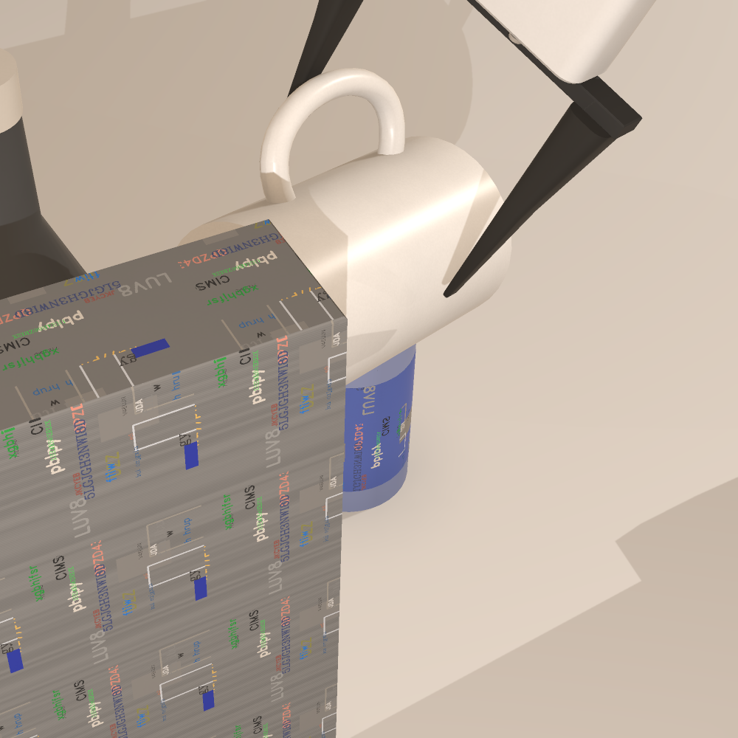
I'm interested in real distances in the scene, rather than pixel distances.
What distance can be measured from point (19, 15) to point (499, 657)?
2.060 ft

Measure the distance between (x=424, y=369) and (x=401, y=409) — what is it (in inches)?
4.37

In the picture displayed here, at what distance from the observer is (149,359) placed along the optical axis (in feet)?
1.383

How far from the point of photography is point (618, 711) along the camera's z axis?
68.9 cm

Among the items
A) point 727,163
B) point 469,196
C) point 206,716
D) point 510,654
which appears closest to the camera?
point 206,716

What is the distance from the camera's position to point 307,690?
1.804 feet

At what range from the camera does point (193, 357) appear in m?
0.423

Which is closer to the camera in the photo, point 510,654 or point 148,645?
point 148,645

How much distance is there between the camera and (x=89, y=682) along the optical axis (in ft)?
1.591

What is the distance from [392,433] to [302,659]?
8.71 inches

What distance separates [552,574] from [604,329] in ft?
0.601

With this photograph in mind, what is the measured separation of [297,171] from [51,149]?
0.158m

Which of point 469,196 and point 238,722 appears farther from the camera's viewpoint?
point 469,196

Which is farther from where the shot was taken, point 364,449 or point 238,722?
point 364,449

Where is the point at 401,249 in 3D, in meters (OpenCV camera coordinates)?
(0.011, -0.042, 0.543)

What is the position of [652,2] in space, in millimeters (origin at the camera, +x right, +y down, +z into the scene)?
(85, -110, 464)

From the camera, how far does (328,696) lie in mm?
559

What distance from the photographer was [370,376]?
70.8 cm

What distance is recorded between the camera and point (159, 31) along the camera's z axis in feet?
3.577

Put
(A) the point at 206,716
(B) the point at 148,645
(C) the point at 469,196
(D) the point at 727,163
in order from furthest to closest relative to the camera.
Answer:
(D) the point at 727,163 → (C) the point at 469,196 → (A) the point at 206,716 → (B) the point at 148,645

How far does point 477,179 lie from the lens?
583 millimetres

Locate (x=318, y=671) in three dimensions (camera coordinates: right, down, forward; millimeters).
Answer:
(-18, 107, 546)
